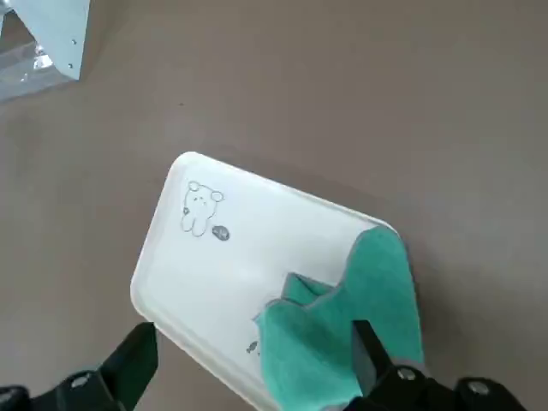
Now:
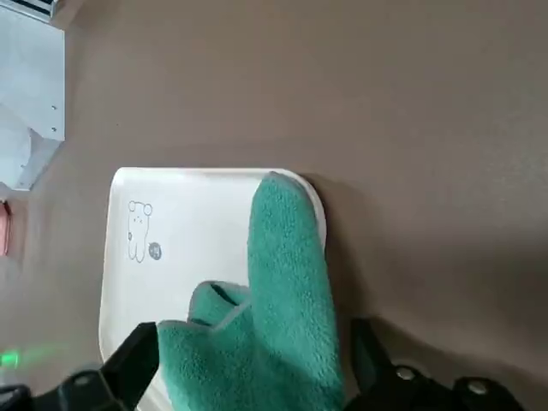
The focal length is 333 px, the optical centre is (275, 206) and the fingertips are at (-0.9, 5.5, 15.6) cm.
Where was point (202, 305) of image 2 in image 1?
[292, 290]
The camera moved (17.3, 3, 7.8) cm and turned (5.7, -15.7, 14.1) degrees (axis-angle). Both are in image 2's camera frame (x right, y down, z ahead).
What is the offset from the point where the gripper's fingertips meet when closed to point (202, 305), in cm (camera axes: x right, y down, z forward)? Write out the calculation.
Match in image 1: (292, 290)
Lens distortion: small
With the camera's turn undone = (292, 290) rotated by (-5.7, 15.7, -14.1) degrees = (415, 313)
Shift in x = 415 - 202 = 213 px
Pixels from centre = 415 - 275 = 140 px
Depth = (focal length * move right - pixels from centre * move ahead) / shift = (333 * 17.3 - 140 * 7.8) / 213 = (5760.9 - 1092) / 213 = 4668.9 / 213 = 21.9 cm
Right of the camera = (x - centre x) * depth / focal length = (202 - 275) * 21.9 / 333 = -4.8 cm
Down from the camera = (y - centre y) * depth / focal length = (305 - 206) * 21.9 / 333 = 6.5 cm
From the fingertips = (right, down, depth) - fingertips = (-4.8, 6.5, 21.9) - (-0.9, 5.5, 15.6) = (-3.9, 1.0, 6.3) cm
Would the fingertips close on that exact spot? no
